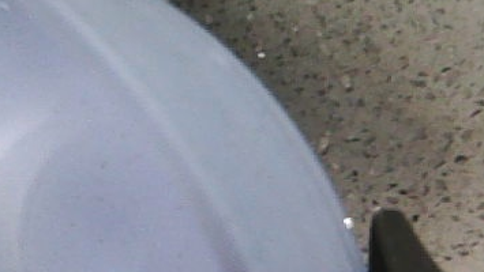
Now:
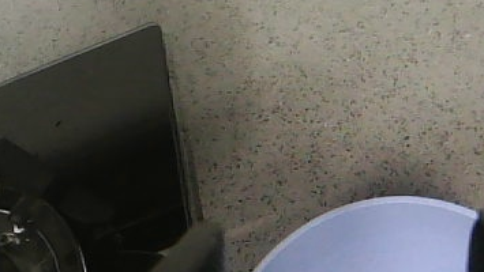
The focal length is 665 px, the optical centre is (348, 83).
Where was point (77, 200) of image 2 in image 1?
out of view
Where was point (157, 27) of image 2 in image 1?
out of view
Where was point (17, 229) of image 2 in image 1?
out of view
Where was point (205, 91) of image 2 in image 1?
out of view
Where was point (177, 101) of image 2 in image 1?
out of view
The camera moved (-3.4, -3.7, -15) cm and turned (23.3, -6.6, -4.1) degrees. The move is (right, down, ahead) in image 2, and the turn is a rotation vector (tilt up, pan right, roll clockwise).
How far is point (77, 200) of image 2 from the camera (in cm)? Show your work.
Same point in image 1: out of view, so can't triangulate
Depth ≈ 40.7 cm
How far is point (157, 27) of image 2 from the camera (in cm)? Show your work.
Same point in image 1: out of view, so can't triangulate
Depth ≈ 45.8 cm
